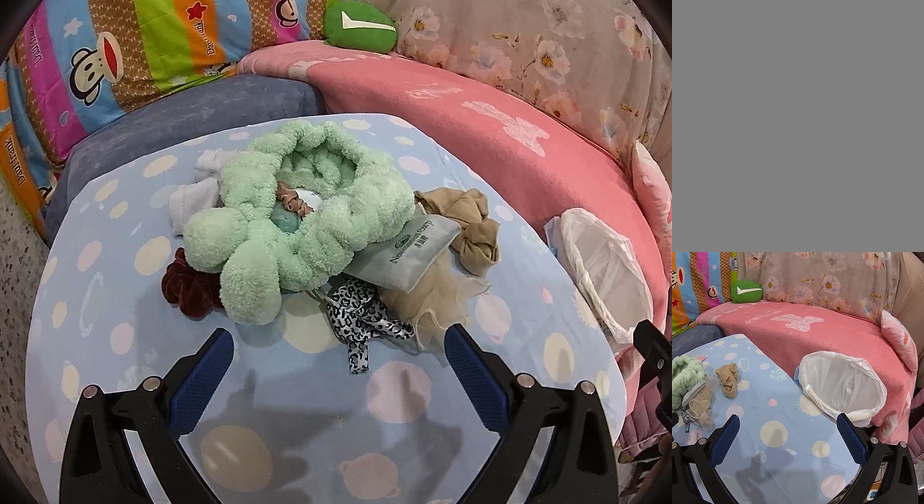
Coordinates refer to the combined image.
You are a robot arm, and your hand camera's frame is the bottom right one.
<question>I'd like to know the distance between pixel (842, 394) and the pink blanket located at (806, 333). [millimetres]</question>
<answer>about 272 millimetres</answer>
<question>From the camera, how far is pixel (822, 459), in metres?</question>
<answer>about 0.174 metres</answer>
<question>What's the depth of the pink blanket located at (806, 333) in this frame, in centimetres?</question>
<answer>about 44.2 centimetres</answer>
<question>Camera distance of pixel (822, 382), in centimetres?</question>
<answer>about 46.2 centimetres</answer>
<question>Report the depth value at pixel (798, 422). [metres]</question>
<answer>about 0.224 metres</answer>
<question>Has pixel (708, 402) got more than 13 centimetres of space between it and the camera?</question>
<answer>yes</answer>
